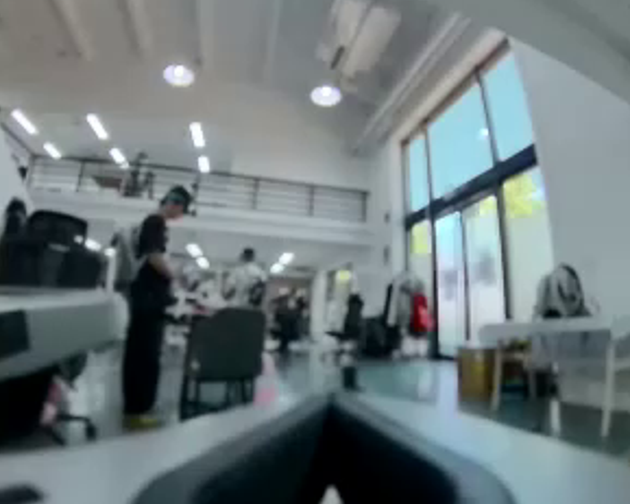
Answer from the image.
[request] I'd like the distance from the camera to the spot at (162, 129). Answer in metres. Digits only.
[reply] 6.55
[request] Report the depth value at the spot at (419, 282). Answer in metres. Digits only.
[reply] 5.16
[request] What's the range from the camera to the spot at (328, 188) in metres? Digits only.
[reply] 7.08
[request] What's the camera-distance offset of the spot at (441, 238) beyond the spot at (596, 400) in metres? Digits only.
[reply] 3.16
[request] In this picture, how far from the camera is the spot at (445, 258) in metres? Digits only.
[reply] 4.96
